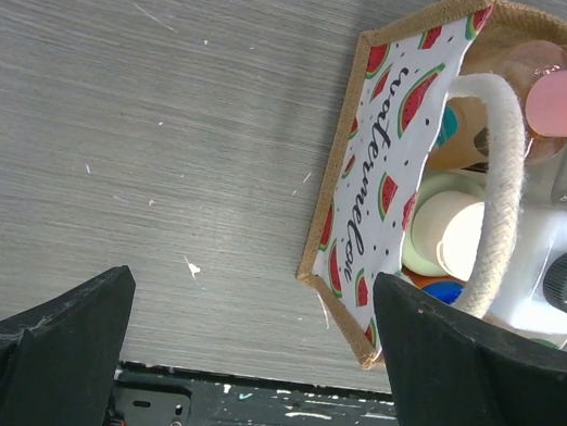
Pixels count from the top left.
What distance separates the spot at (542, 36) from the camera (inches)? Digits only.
9.4
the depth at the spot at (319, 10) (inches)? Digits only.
13.8
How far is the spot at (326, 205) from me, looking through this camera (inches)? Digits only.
14.8
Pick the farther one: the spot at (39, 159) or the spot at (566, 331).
spot at (39, 159)
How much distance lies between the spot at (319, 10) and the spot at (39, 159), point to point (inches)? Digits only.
10.1
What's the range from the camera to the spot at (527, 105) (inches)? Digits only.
8.3
